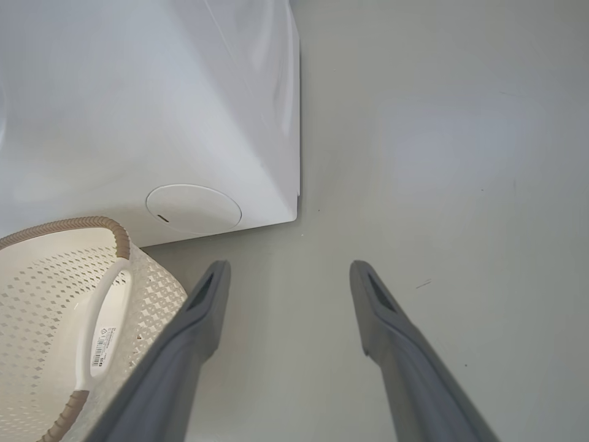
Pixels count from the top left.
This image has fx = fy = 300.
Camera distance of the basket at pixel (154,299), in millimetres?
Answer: Looks like 286mm.
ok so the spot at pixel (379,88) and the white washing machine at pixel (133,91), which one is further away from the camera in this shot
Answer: Probably the spot at pixel (379,88).
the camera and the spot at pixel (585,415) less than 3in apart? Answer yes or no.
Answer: No
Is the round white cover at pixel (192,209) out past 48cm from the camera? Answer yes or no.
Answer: No
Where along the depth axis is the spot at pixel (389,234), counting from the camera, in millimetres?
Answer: The spot at pixel (389,234) sits about 317mm away.
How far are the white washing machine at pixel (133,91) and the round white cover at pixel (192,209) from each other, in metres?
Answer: That's roughly 0.143m.
